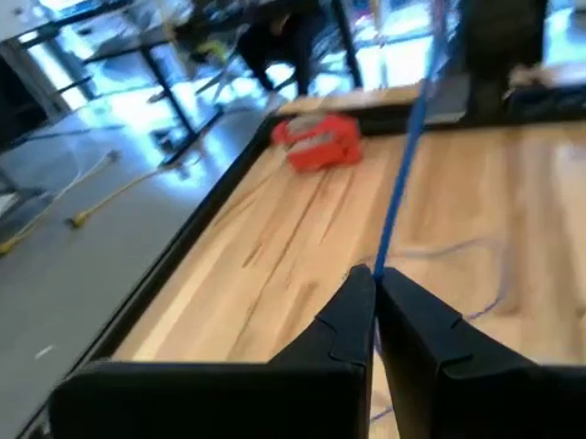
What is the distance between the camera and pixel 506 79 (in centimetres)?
49.0

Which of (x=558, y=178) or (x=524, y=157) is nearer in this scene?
(x=558, y=178)

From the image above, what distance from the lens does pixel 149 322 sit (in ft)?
1.51

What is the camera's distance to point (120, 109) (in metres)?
4.18

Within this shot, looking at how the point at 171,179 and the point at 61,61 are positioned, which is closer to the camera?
the point at 171,179

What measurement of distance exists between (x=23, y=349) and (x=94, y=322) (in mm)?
338

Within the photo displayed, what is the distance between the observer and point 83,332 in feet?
5.92

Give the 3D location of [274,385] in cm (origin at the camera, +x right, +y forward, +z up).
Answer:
(-0.2, 3.5, -1.5)

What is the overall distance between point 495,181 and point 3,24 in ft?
15.38

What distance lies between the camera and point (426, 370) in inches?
2.39

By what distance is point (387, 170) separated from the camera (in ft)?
1.73

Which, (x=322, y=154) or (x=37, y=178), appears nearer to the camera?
(x=322, y=154)

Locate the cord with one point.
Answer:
(381, 259)

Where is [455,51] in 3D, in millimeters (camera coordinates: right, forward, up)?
(206, 482, 212)

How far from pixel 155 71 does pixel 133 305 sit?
2.73 meters

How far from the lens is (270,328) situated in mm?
391

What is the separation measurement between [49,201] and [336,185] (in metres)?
3.18

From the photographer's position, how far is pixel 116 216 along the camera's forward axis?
2.57m
